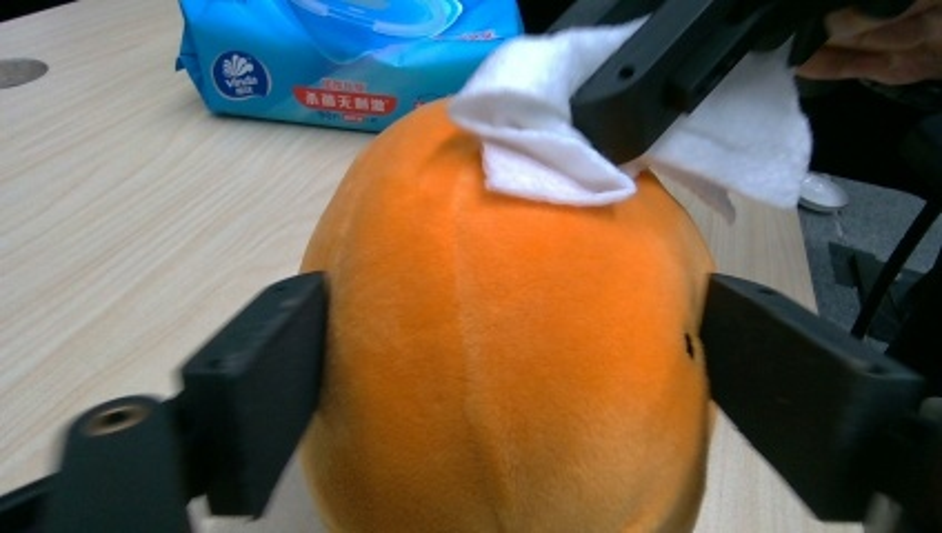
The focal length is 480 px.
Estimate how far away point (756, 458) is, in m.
0.17
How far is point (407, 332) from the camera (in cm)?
7.5
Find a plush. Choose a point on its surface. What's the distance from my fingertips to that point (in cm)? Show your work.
Where the fingertips would meet: pixel (512, 298), depth: about 11.4 cm
Plush: pixel (512, 418), depth: about 6.9 cm
Forward = object depth - fingertip depth = 6.9 - 11.4 = -4.5 cm
Right of the fingertips: about -0.4 cm
Down from the fingertips: about 1.4 cm
Total distance = sqrt(forward^2 + right^2 + down^2) = sqrt((-4.5)^2 + (-0.4)^2 + 1.4^2) = 4.7 cm
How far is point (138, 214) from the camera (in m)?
0.24
